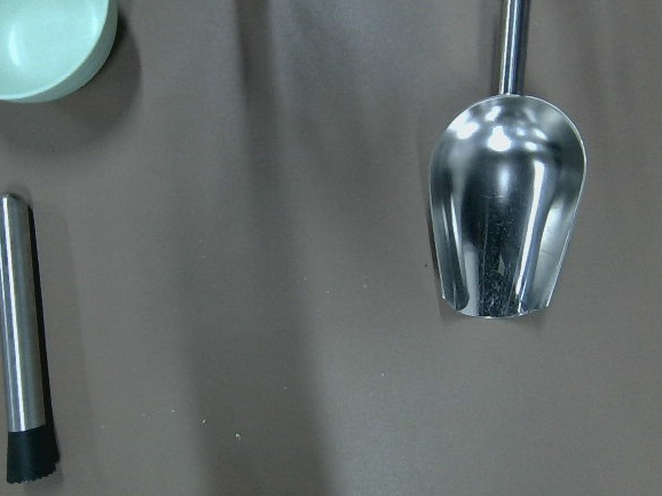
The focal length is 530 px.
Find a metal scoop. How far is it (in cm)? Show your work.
Pixel: (506, 170)
Edge pixels: (445, 130), (584, 161)
Apparent size = √((584 − 445)² + (161 − 130)²) = 142 px
True size ≈ 8.7 cm
Depth = focal length × true size / apparent size = 530 × 8.7 / 142 = 32.5 cm
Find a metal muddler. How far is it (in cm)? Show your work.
Pixel: (30, 441)
Edge pixels: (17, 196), (33, 479)
Apparent size = √((33 − 17)² + (479 − 196)²) = 283 px
True size ≈ 20.2 cm
Depth = focal length × true size / apparent size = 530 × 20.2 / 283 = 37.8 cm
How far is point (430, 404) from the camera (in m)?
0.369
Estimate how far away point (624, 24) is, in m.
0.370
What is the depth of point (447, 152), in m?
0.339
